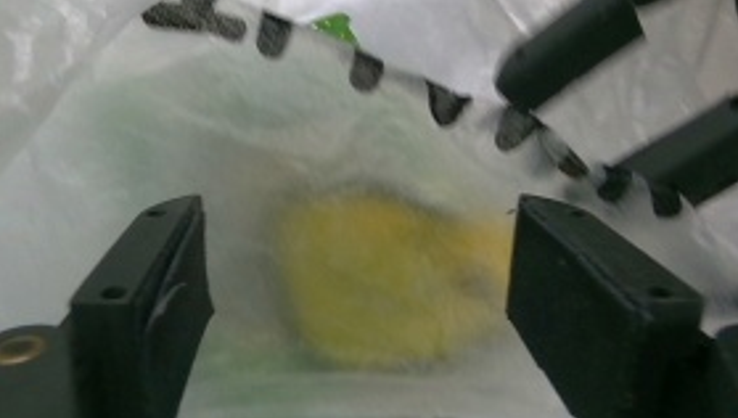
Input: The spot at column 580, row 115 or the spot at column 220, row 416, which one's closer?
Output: The spot at column 220, row 416
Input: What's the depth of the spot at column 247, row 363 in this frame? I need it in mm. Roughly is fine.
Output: 169 mm
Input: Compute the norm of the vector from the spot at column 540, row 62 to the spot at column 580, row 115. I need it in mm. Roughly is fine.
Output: 85 mm
